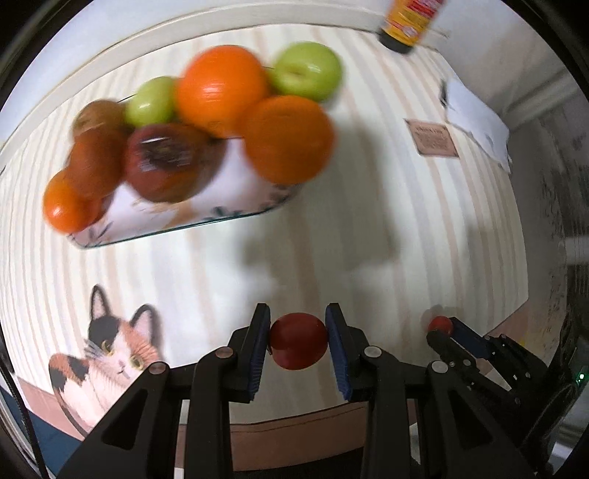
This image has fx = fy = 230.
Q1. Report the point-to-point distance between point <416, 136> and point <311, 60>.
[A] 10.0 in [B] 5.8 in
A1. [B] 5.8 in

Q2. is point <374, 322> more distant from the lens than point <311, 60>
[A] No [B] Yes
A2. [B] Yes

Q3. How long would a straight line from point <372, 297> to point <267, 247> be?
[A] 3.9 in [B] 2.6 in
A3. [A] 3.9 in

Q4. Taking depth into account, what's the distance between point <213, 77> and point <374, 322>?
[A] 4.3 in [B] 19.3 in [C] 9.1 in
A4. [C] 9.1 in

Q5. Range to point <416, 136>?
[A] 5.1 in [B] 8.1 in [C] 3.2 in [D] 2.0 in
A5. [B] 8.1 in

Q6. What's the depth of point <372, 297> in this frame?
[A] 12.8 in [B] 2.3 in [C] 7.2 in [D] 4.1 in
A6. [C] 7.2 in

